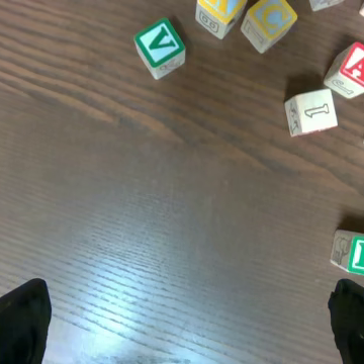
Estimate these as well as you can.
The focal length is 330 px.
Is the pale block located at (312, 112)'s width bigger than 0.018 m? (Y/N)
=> Y.
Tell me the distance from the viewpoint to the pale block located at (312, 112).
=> About 0.255 m.
